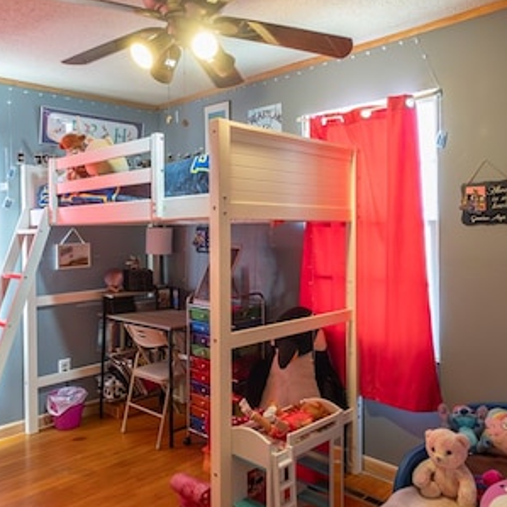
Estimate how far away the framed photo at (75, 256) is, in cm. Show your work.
Edge pixels: (54, 256), (91, 256)
True span ≈ 28.1 cm
Apparent span = 91 - 54 = 37 px
Focal length ≈ 510 px
Depth = focal length · true span / apparent span = 510 · 28.1 / 37 = 387.3 cm
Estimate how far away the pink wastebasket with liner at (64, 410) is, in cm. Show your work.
Edge pixels: (67, 385), (67, 430)
True span ≈ 32.7 cm
Apparent span = 430 - 385 = 45 px
Depth = focal length · true span / apparent span = 510 · 32.7 / 45 = 370.6 cm
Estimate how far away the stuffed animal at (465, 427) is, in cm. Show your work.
Edge pixels: (440, 412), (487, 412)
True span ≈ 22.2 cm
Apparent span = 487 - 440 = 47 px
Depth = focal length · true span / apparent span = 510 · 22.2 / 47 = 240.9 cm
